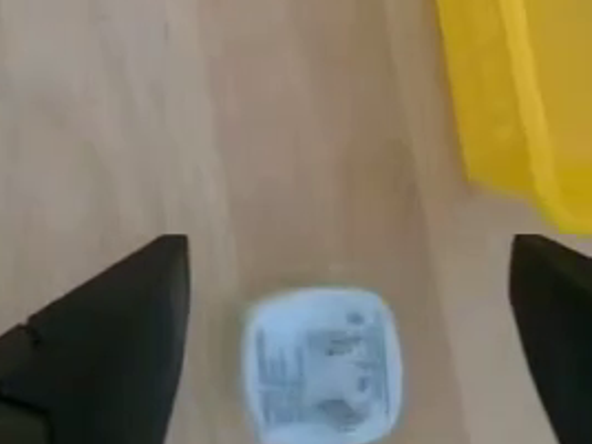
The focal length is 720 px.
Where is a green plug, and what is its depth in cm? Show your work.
Pixel: (321, 370)
Edge pixels: (244, 371), (400, 371)
Size in the image = 400 - 244 = 156 px
Actual size ≈ 3.4 cm
Depth = focal length · actual size / size in the image = 720 · 3.4 / 156 = 15.7 cm
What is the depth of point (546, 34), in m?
0.185
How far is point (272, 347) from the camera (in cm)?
14.9
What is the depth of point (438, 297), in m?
0.171
